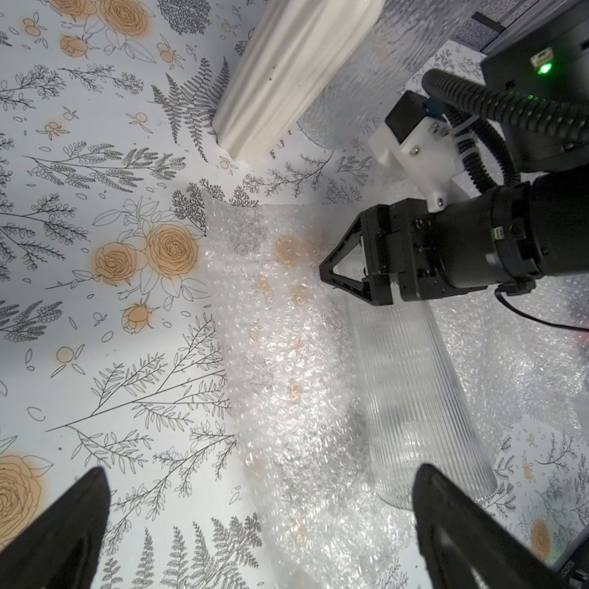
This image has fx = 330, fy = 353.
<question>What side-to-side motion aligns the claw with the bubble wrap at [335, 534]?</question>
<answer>2.5 in right, roughly.</answer>
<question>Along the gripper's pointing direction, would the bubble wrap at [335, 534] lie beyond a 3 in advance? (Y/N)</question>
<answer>Y</answer>
